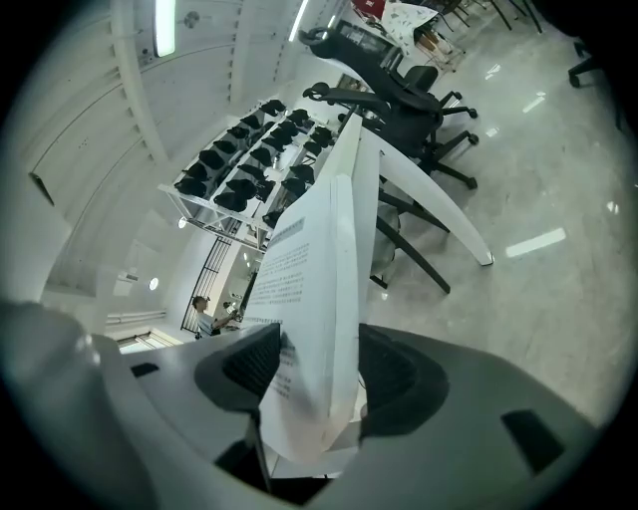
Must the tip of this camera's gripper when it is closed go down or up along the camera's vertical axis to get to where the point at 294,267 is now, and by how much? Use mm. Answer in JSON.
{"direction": "up", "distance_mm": 40}

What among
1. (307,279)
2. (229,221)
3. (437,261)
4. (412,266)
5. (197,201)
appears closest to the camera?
(307,279)

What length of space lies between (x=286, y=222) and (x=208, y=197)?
141.0 cm

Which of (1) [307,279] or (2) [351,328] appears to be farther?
(1) [307,279]

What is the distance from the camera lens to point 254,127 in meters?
1.362

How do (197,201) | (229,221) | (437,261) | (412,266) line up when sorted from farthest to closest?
(229,221), (197,201), (412,266), (437,261)

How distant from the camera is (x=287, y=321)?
0.102 meters

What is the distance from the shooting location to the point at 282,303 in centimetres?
11.2

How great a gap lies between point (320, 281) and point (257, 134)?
2185mm

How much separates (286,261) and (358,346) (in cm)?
8.6

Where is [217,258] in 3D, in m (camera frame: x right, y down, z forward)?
(-4.153, 0.290, 5.580)

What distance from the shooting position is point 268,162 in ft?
4.113

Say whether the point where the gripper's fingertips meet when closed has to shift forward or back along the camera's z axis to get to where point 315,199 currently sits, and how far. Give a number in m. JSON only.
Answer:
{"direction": "forward", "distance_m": 0.031}

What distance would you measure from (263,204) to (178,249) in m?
5.669

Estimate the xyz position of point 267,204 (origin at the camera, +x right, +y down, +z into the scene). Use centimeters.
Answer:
(-39.7, -37.2, 113.0)

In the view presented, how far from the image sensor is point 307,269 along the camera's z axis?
0.110 m

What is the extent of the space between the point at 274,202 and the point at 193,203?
94.4cm

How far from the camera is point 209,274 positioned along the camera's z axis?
17.176 ft

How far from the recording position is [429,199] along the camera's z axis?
11.98 inches

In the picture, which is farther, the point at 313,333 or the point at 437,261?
the point at 437,261

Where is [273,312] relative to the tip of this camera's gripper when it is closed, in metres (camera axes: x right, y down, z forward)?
(-0.029, -0.004, 0.008)

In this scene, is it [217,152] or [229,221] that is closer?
[217,152]

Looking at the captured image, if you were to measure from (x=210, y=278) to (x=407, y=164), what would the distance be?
6.763 meters

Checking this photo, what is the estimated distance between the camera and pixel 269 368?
0.263 feet

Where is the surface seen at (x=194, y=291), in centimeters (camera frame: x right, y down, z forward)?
(-470.1, 152.8, 471.6)

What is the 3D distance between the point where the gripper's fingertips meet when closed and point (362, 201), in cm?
14.1

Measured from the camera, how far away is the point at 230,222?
151.7 centimetres
